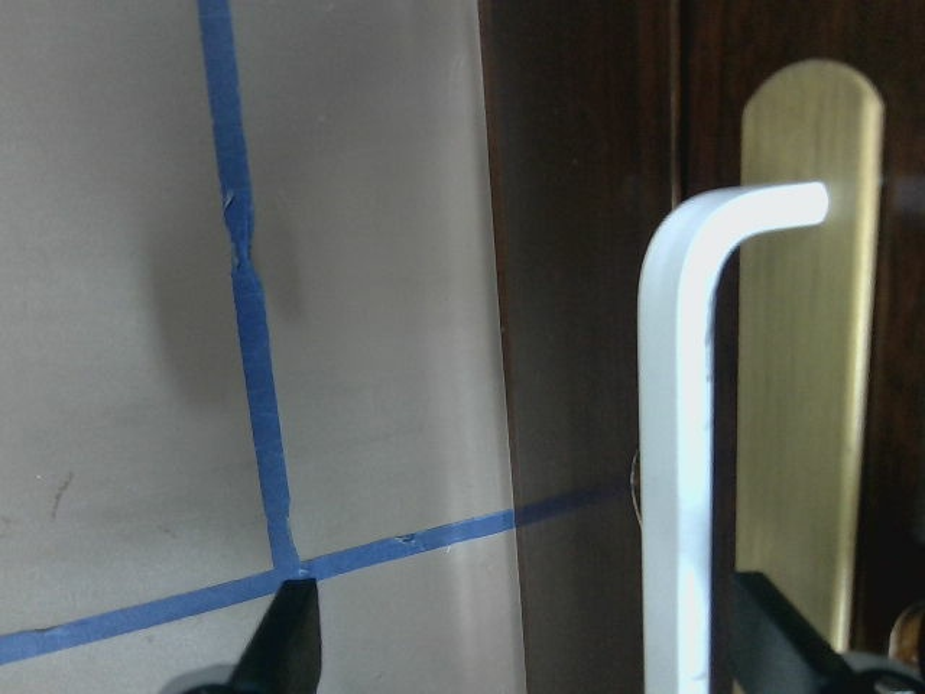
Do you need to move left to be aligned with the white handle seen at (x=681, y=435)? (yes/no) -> no
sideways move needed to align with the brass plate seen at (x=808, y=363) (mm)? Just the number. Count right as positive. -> 53
